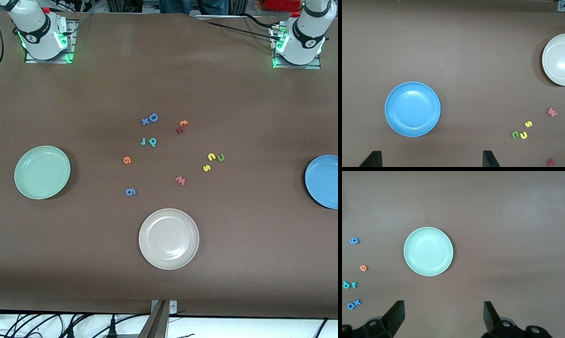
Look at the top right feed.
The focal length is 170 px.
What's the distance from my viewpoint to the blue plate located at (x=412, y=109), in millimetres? approximately 617 millimetres
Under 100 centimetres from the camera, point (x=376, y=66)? yes
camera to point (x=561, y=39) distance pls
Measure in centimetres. approximately 68.0 centimetres
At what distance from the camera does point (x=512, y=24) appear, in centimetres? approximately 67.2 centimetres
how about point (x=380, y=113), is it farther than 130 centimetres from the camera no
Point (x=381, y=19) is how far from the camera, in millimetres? approximately 619 millimetres
